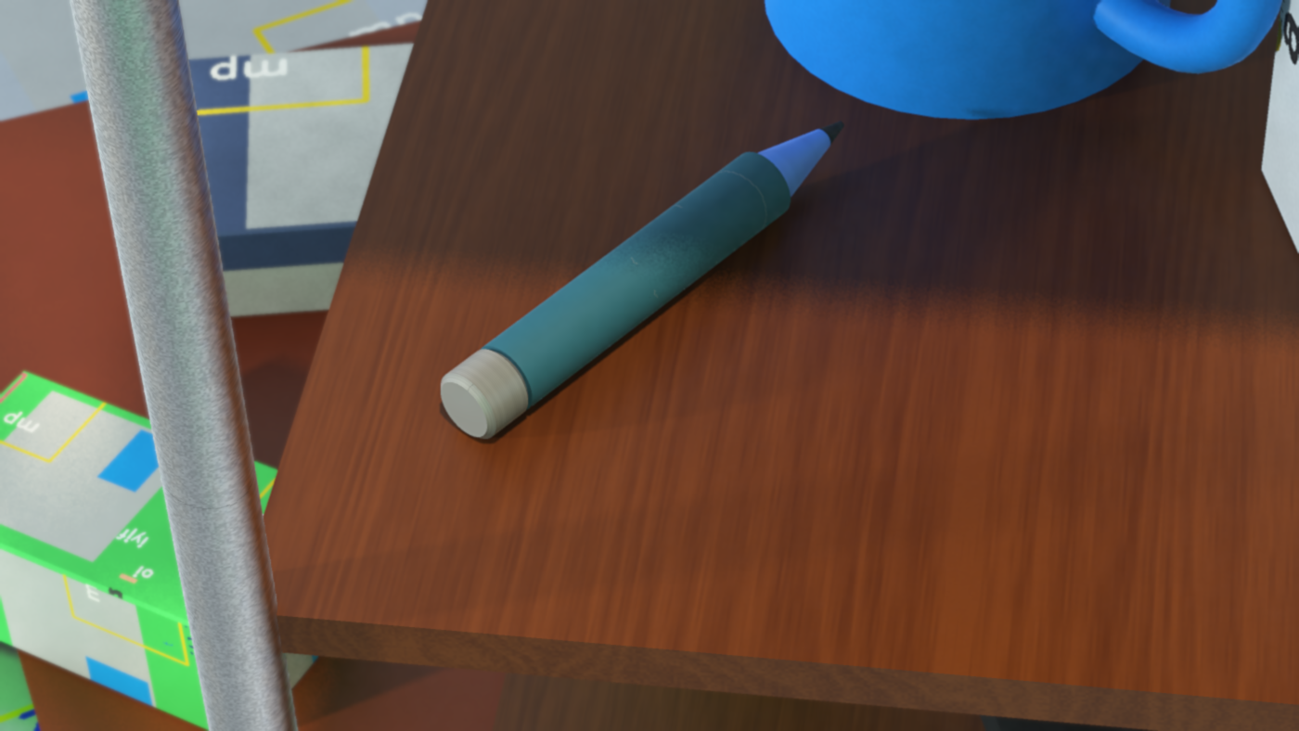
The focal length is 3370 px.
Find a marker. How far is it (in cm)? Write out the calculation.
Pixel: (627, 285)
Opposite edges: (624, 241), (669, 299)
Apparent span = sqrt((669 - 624)^2 + (299 - 241)^2) = 73 px
Physical span: about 1.2 cm
Depth = focal length * physical span / apparent span = 3370 * 1.2 / 73 = 55.4 cm
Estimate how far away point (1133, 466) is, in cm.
53.1
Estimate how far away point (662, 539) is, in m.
0.52
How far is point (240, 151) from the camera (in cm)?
87.8
